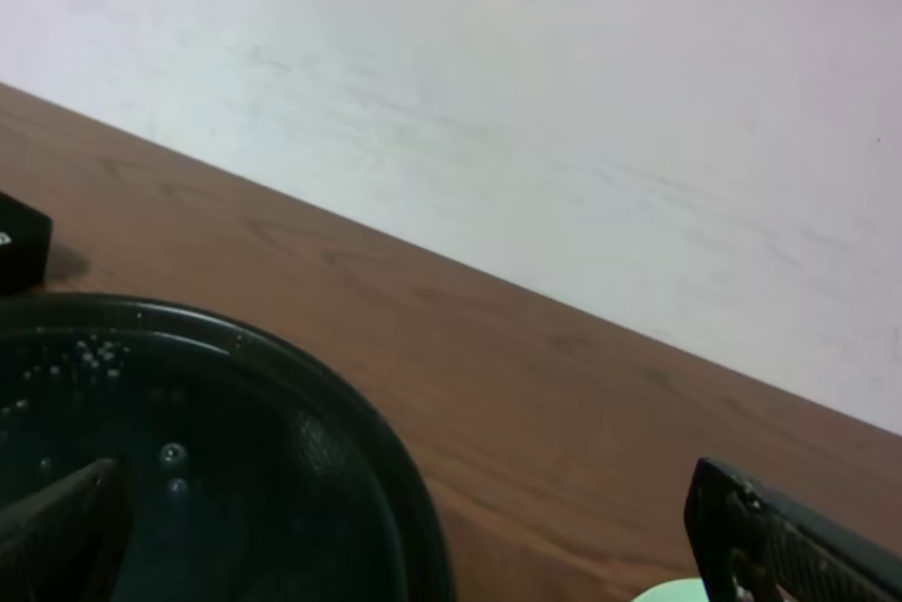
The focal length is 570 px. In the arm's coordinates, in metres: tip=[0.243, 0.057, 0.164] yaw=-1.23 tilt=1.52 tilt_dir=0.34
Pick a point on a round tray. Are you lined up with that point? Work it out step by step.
Round tray: at (6, 389)
Where the gripper would land if it went straight down: below the image
Error right in the image ≈ -0.191 m
Error up in the image ≈ 0.186 m
Image right, in the arm's axes = (cos(yaw), sin(yaw)) = (cos(-1.23), sin(-1.23)) = (0.334, -0.942)
Image up, in the arm's axes = (-sin(yaw), cos(yaw)) = (0.942, 0.334)
Move = error right × image right + error up × image up = -0.191 × (0.334, -0.942) + 0.186 × (0.942, 0.334) = (0.111, 0.242) m
Target = tip + move = (0.243, 0.057) + (0.111, 0.242) = (0.354, 0.299) m
Length of the move = √(0.111² + 0.242²) = 0.266 m
Lined up (within 0.02 m)? 0.266 ≥ 0.02, so no
